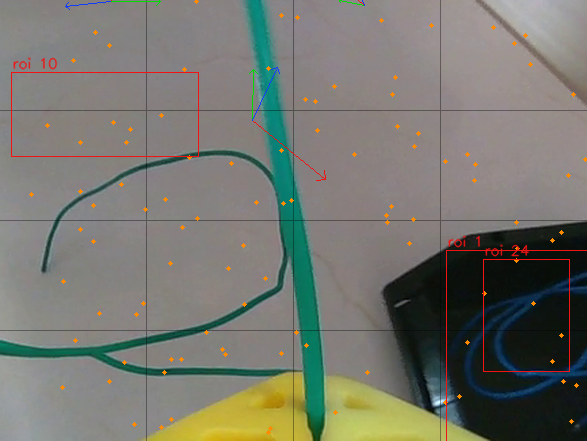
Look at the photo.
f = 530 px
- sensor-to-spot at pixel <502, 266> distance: 30.6 centimetres
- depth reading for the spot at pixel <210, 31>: 50.5 centimetres
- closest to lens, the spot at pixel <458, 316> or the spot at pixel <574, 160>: the spot at pixel <458, 316>
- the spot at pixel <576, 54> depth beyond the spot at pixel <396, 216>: 8.2 centimetres
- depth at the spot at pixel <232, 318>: 34.1 centimetres
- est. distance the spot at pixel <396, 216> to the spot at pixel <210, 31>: 26.0 centimetres
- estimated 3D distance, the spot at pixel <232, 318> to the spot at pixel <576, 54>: 38.8 centimetres
